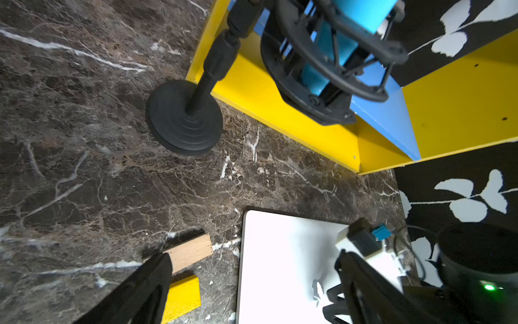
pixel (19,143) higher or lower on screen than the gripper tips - Higher.
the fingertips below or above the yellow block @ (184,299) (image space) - Above.
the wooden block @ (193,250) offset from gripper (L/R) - Left by 73 mm.
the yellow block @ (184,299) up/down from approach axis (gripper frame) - Down by 133 mm.
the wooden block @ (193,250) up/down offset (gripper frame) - Down by 104 mm.
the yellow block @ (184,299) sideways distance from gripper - Left by 77 mm.
